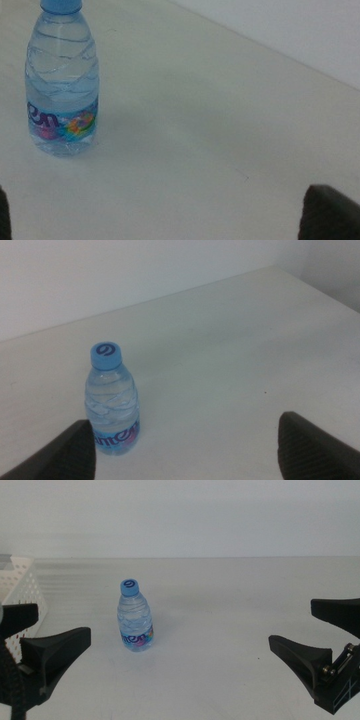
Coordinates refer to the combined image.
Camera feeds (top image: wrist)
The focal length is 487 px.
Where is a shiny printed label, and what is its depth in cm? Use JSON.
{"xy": [63, 121], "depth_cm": 42.3}
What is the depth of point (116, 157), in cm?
46.5
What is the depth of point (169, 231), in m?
0.403
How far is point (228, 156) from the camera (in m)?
0.477
